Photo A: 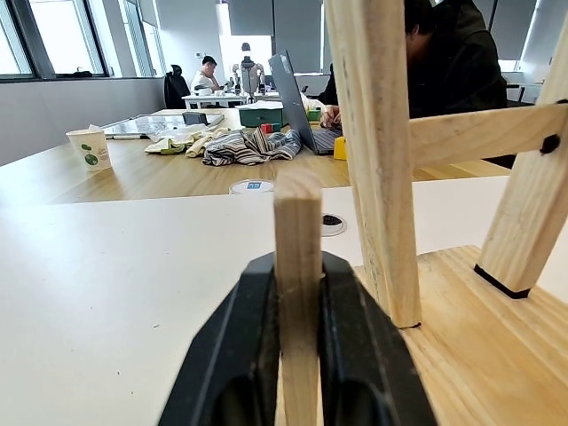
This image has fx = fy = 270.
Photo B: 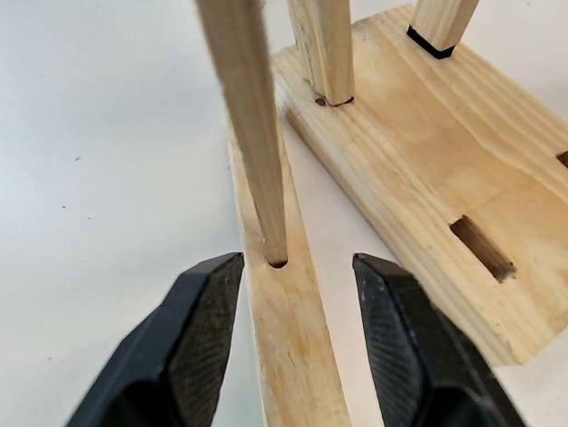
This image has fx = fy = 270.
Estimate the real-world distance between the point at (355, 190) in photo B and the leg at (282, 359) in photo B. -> The distance separating the point at (355, 190) in photo B and the leg at (282, 359) in photo B is roughly 10.3 cm.
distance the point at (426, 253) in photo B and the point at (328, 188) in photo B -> The distance from the point at (426, 253) in photo B to the point at (328, 188) in photo B is 7.5 cm.
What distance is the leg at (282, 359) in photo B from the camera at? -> Measured from the camera, the leg at (282, 359) in photo B is 10.7 cm away.
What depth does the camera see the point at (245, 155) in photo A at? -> The z-distance from the camera to the point at (245, 155) in photo A is 58.7 cm.
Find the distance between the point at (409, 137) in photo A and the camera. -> Looking through the camera, the point at (409, 137) in photo A is about 9.6 cm away.
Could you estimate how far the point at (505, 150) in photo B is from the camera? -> In camera coordinates, the point at (505, 150) in photo B has a depth of 15.7 cm.
